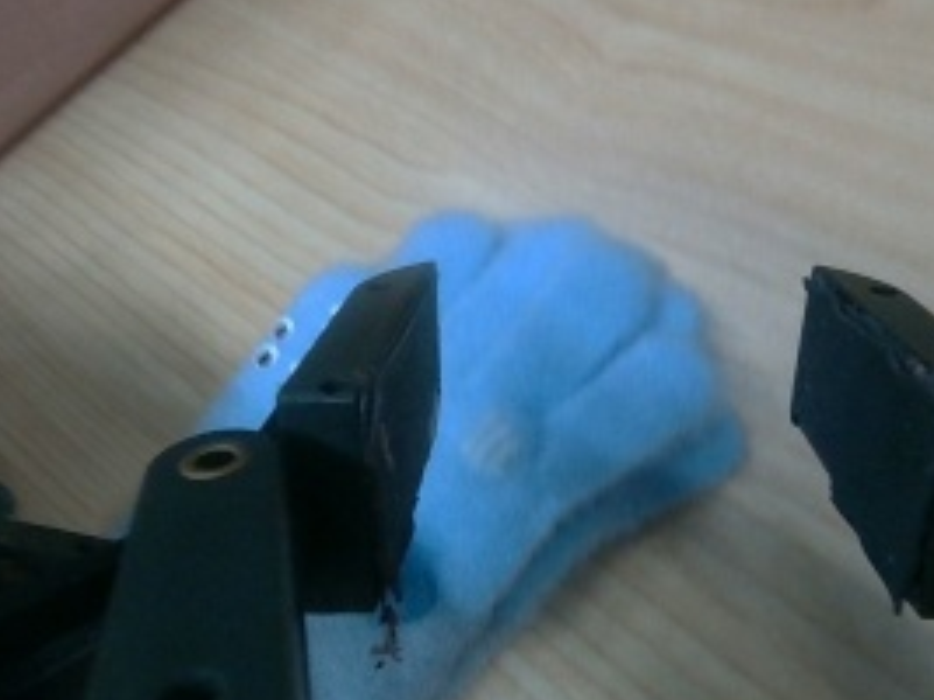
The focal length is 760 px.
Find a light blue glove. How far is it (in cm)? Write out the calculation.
Location: (589, 432)
Opposite edges: (502, 641), (594, 228)
Apparent span = sqrt((594 - 502)^2 + (641 - 228)^2) = 423 px
Physical span: about 7.9 cm
Distance from the camera = focal length * physical span / apparent span = 760 * 7.9 / 423 = 14.2 cm
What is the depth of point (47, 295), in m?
0.196
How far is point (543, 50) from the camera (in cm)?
20.0
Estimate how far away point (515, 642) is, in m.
0.133
